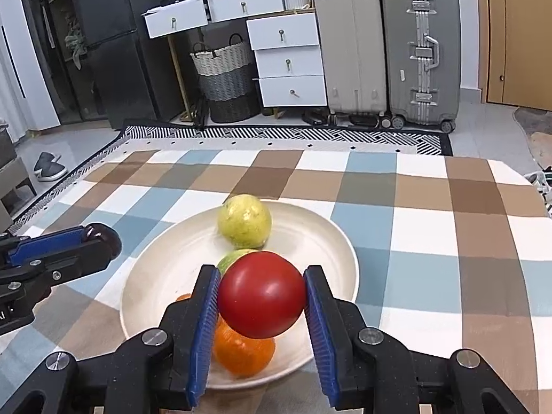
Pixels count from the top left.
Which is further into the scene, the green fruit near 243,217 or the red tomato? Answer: the green fruit
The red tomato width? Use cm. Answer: about 3.0 cm
